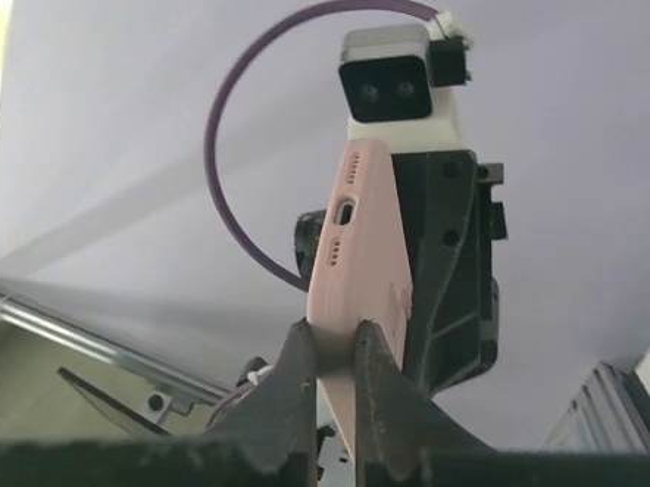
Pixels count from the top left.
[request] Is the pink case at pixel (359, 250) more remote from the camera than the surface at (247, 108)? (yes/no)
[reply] no
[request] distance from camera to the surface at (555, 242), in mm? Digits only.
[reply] 734
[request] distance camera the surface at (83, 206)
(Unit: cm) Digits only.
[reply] 83.9
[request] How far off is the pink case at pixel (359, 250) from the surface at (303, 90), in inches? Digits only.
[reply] 23.7
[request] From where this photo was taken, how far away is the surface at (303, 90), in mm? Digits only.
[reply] 723
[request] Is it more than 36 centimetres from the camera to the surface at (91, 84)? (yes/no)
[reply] yes
